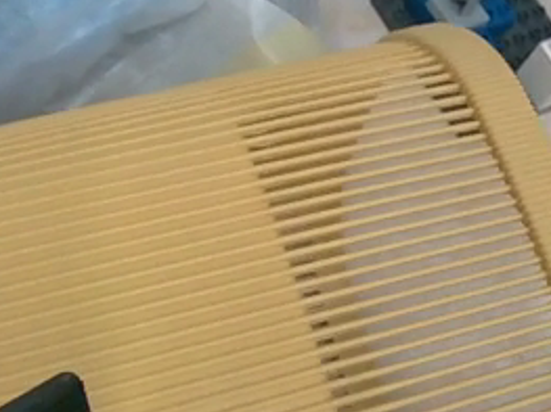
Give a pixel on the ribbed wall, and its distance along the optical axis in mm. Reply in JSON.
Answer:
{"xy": [78, 321], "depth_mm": 273}

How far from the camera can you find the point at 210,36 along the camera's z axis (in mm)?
421

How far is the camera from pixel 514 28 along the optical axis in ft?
2.17

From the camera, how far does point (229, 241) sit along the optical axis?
287mm

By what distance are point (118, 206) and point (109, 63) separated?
153 millimetres

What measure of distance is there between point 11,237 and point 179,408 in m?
0.08

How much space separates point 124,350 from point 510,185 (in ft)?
0.45

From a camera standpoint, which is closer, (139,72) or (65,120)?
(65,120)

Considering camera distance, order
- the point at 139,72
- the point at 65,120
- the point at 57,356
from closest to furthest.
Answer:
the point at 57,356 → the point at 65,120 → the point at 139,72

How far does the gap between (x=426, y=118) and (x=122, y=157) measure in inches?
4.10

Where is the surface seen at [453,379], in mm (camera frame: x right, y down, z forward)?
(55, 54, 274)

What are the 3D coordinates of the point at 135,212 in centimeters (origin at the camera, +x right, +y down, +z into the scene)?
(-4.4, 0.2, 29.1)

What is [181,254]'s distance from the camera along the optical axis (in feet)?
0.93

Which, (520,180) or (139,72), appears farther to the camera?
(139,72)

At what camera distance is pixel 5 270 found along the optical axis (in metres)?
0.28

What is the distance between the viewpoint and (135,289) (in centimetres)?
27.8

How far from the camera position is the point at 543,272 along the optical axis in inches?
11.40

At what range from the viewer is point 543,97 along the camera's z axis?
627mm
